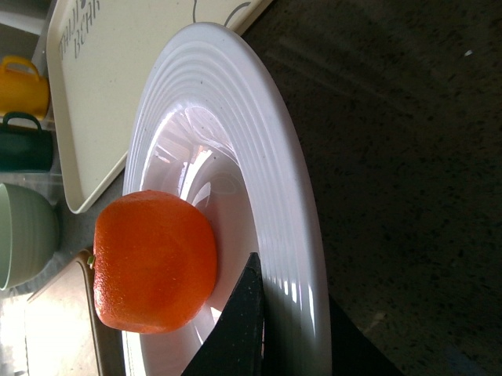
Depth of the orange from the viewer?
Roughly 14.1 cm

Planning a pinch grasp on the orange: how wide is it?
Roughly 5.8 cm

